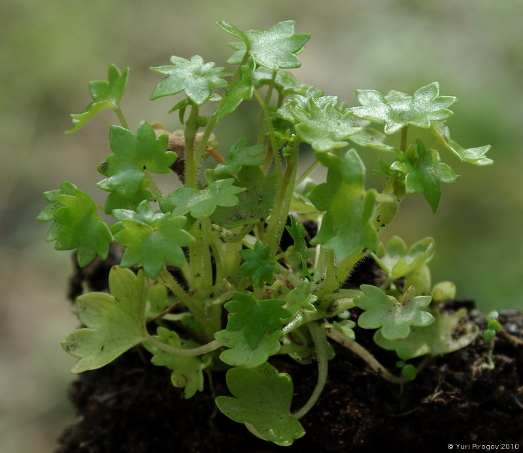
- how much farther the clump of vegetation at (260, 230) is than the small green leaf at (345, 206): 2.1 centimetres.
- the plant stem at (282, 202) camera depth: 12.8 centimetres.
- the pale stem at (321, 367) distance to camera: 12.8 centimetres.
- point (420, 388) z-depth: 13.8 centimetres.
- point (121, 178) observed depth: 12.0 centimetres.
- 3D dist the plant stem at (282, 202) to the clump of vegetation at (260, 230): 0.6 centimetres.
